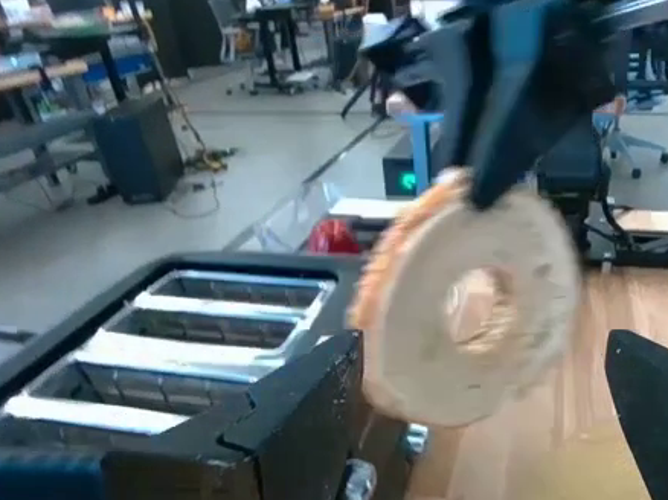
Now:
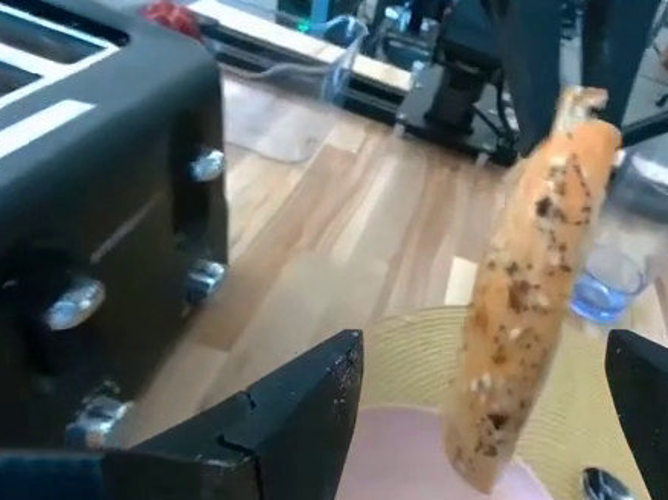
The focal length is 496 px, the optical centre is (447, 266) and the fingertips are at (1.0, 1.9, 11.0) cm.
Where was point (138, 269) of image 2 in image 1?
[380, 444]
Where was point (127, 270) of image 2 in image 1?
[375, 447]
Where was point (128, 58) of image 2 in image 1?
[343, 292]
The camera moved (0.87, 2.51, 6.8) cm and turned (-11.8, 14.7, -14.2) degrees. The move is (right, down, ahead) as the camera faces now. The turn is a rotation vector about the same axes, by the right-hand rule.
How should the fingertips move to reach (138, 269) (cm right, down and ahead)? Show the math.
Same point in image 1: (380, 444)
Lens distortion: small
Without the rotation = (380, 444) rotated by (11.8, -14.7, 14.2) degrees = (219, 307)
Parallax in x = 219 - 138 = 81 px
Pixels from centre = 219 - 447 = -228 px
Depth = (focal length * move right - pixels from centre * move ahead) / parallax = (496 * 0.87 - (-228) * 6.8) / 81 = (431.52 - (-1550.4)) / 81 = 1981.92 / 81 = 24.5 cm
Right of the camera ~ -15.5 cm
Down from the camera ~ 0.1 cm
From the fingertips = (right, down, depth) - fingertips = (-15.5, 0.1, 24.5) - (1.0, 1.9, 11.0) = (-16.5, -1.8, 13.5) cm
Would the fingertips close on that exact spot? no
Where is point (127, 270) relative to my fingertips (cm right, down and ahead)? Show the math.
Same point in image 1: (375, 447)
Lens distortion: small
Without the rotation = (375, 447) rotated by (11.8, -14.7, 14.2) degrees = (213, 309)
Parallax in x = 213 - 127 = 86 px
Pixels from centre = 213 - 447 = -234 px
Depth = (focal length * move right - pixels from centre * move ahead) / parallax = (496 * 0.87 - (-234) * 6.8) / 86 = (431.52 - (-1591.2)) / 86 = 2022.72 / 86 = 23.5 cm
Right of the camera = (x - centre x) * depth / focal length = (127 - 447) * 23.5 / 496 = -15.2 cm
Down from the camera = (y - centre y) * depth / focal length = (270 - 266) * 23.5 / 496 = 0.2 cm
From the fingertips = (right, down, depth) - fingertips = (-15.2, 0.2, 23.5) - (1.0, 1.9, 11.0) = (-16.2, -1.7, 12.5) cm
Would the fingertips close on that exact spot? no
